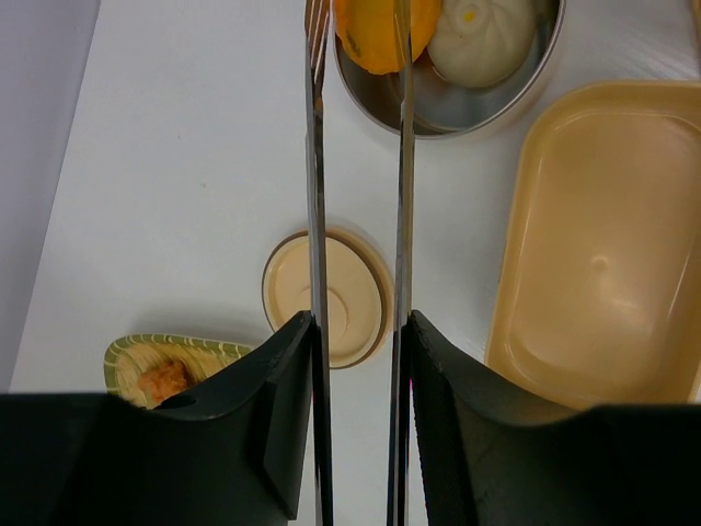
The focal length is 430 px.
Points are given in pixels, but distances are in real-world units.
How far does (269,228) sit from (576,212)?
0.23m

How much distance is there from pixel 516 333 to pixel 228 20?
12.49 inches

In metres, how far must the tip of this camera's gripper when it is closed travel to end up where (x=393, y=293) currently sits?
0.17

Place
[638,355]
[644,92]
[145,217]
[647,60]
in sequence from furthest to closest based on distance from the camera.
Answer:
1. [145,217]
2. [638,355]
3. [647,60]
4. [644,92]

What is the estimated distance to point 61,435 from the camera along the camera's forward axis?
0.03 m

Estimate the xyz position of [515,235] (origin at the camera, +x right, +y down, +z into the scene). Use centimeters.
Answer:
(9.4, -1.7, 25.3)

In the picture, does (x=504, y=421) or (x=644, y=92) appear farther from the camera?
(x=644, y=92)

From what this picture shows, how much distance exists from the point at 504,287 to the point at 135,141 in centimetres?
35.8

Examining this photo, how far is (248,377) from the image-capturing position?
0.286 ft

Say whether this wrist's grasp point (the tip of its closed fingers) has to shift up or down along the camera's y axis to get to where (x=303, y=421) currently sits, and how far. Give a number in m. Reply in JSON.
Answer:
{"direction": "down", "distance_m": 0.022}

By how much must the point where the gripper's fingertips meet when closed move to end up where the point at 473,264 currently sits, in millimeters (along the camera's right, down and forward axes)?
(77, -18, 136)

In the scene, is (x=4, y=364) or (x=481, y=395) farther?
(x=4, y=364)

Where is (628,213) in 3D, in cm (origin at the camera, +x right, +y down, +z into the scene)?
(15.2, -2.8, 23.7)

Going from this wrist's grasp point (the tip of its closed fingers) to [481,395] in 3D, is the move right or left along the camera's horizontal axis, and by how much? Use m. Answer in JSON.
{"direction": "right", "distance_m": 0.021}

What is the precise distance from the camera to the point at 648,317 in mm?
242

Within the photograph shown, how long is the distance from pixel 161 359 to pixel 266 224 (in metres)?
0.20

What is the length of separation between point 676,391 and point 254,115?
0.33 metres

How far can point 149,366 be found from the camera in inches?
17.40

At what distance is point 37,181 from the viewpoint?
1.511 feet

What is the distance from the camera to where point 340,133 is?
0.31 m

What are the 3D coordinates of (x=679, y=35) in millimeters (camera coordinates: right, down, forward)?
(165, -116, 216)

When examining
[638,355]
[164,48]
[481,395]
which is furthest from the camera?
[164,48]

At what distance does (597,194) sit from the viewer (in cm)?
24.2

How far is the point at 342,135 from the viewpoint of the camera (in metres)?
0.31

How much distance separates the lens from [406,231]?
0.973 feet

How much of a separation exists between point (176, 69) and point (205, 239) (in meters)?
0.15

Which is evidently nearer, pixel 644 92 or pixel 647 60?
pixel 644 92
